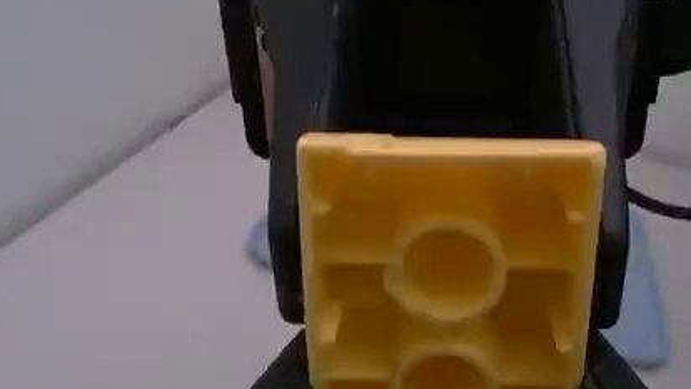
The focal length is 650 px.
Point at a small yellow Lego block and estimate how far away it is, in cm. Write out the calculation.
Pixel: (449, 249)
Edges: (306, 319), (586, 326)
Span in the image = sqrt((586 - 306)^2 + (326 - 319)^2) = 280 px
Real span ≈ 3.0 cm
Depth = focal length * real span / span in the image = 650 * 3.0 / 280 = 7.0 cm
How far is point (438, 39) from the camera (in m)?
0.134
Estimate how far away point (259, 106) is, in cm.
15.5
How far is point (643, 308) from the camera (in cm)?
62.3
